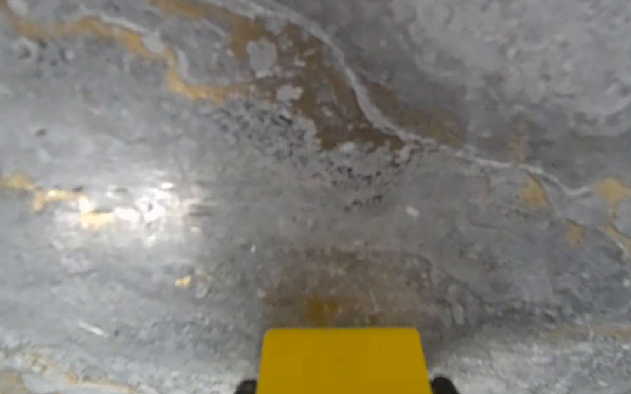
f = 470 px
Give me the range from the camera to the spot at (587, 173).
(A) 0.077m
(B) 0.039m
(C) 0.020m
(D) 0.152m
(A)
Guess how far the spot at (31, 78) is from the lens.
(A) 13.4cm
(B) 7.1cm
(B)
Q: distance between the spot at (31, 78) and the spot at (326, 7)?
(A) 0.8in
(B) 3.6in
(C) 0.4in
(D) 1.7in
(D)
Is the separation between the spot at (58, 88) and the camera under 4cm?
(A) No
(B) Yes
(A)
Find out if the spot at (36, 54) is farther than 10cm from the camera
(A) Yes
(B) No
(B)
